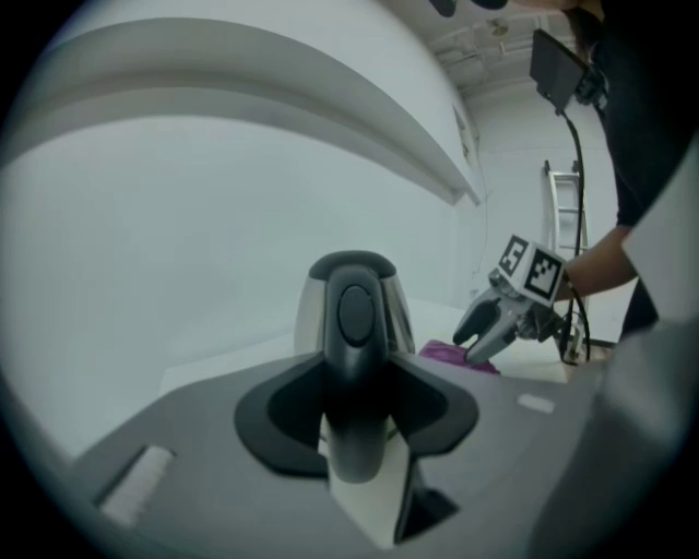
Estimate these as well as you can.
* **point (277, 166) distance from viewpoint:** 33 centimeters.
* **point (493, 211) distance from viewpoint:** 123 centimeters.
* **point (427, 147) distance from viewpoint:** 58 centimeters.
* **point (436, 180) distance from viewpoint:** 86 centimeters.
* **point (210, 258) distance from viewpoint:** 27 centimeters.
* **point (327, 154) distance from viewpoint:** 40 centimeters.
